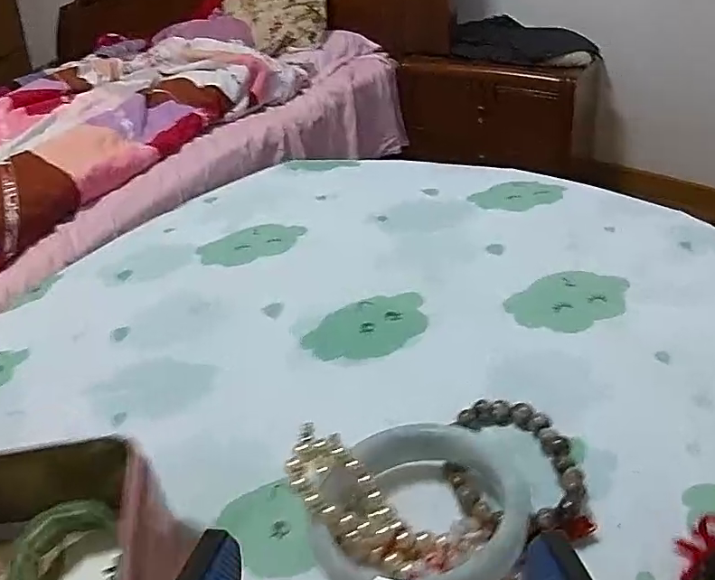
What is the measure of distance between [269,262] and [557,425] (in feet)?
0.67

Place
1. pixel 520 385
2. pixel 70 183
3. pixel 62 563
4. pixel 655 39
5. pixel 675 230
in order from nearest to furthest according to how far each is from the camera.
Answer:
pixel 62 563 → pixel 520 385 → pixel 675 230 → pixel 70 183 → pixel 655 39

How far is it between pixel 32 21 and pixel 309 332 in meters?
3.68

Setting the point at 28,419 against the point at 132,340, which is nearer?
the point at 28,419

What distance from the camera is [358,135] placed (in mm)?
1479

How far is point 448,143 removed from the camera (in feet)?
5.38

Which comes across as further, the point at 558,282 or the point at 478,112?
the point at 478,112

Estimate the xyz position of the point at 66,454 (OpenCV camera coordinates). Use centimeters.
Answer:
(-10.8, 5.6, 17.8)

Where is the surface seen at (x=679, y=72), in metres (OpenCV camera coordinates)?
(1.014, -0.761, 1.499)

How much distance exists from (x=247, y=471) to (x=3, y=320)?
242 millimetres

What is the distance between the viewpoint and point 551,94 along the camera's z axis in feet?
4.59

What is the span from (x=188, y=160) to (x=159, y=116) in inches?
6.76

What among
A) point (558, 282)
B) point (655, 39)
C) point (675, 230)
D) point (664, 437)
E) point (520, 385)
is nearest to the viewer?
point (664, 437)

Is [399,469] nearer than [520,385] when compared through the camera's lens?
Yes

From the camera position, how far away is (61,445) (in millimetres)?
176

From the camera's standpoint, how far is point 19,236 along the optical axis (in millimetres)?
802

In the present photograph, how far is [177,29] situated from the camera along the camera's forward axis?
1.55 meters

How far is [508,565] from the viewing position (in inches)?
5.81

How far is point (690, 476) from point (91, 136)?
3.718 feet

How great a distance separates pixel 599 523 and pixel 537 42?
1.66 metres

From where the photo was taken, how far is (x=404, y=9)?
1.61 metres

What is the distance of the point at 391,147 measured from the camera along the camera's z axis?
163.3cm

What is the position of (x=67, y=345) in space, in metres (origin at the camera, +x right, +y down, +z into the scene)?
(-0.174, 0.027, 0.301)
